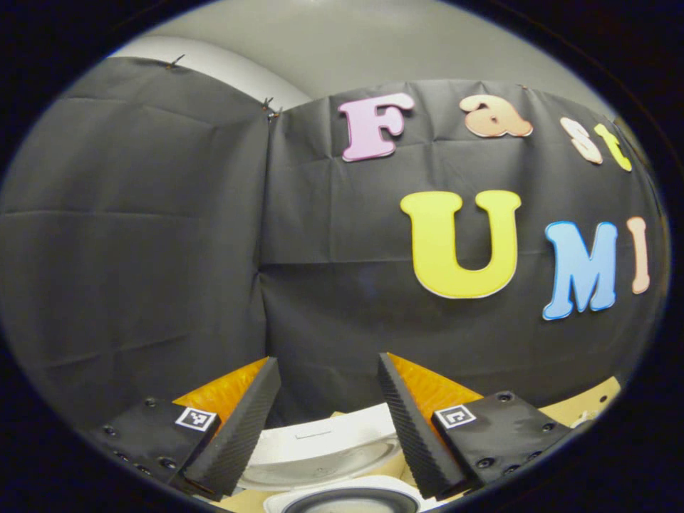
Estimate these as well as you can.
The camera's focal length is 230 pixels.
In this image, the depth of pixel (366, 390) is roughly 65.3 cm.
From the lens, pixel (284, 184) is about 81.4 cm away.
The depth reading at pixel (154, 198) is 46.2 cm.
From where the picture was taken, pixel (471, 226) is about 57.6 cm away.
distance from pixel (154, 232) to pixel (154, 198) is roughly 11.4 cm
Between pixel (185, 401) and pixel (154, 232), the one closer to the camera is pixel (185, 401).
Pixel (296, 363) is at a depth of 74.4 cm.
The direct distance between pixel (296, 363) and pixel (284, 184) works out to 76.7 cm.
